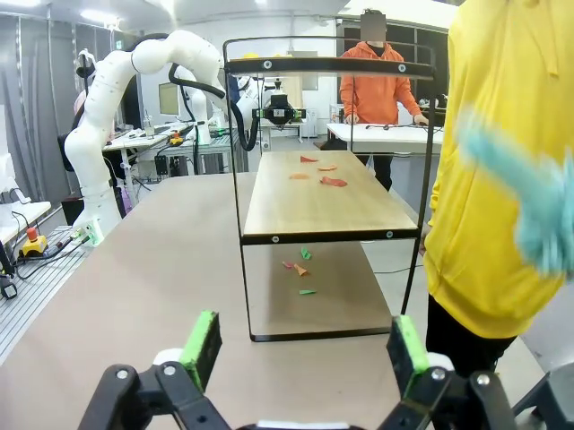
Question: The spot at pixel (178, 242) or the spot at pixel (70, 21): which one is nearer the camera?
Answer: spot at pixel (178, 242)

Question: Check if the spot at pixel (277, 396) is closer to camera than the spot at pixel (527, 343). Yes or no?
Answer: yes

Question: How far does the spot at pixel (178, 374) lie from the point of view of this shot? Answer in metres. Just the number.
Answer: 0.097

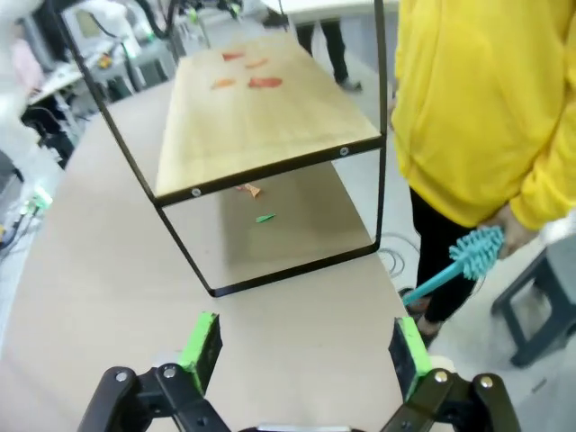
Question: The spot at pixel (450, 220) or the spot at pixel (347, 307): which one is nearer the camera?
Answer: spot at pixel (347, 307)

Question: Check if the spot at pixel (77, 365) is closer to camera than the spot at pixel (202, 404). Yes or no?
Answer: no

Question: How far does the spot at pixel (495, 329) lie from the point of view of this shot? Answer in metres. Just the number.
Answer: 0.933

